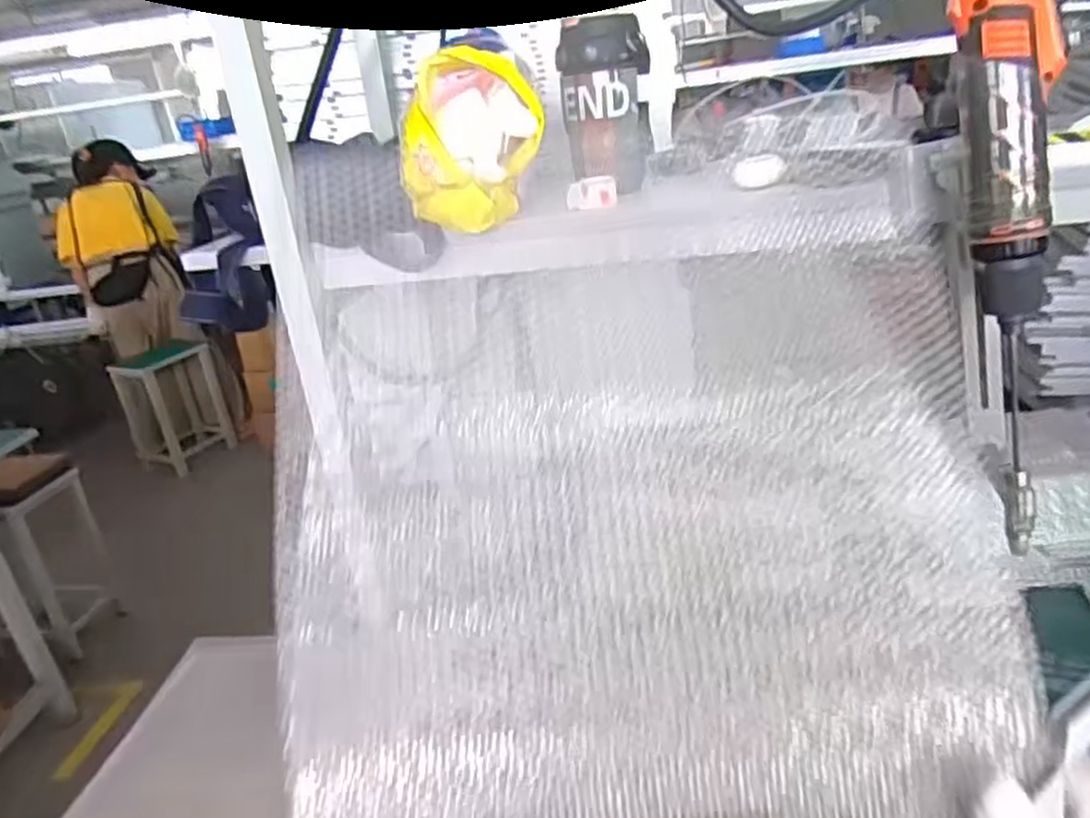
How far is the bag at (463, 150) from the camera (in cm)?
63.3
